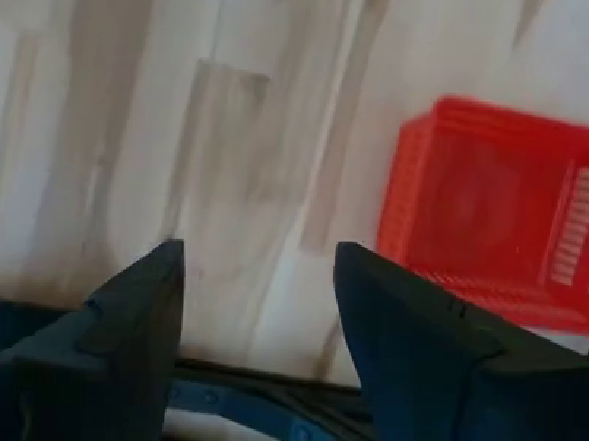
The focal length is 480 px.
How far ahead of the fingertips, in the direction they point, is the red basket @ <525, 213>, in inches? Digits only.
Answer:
7.6
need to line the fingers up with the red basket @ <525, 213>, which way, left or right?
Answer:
right
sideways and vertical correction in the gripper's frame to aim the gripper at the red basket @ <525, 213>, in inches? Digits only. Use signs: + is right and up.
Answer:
7.5, -2.8
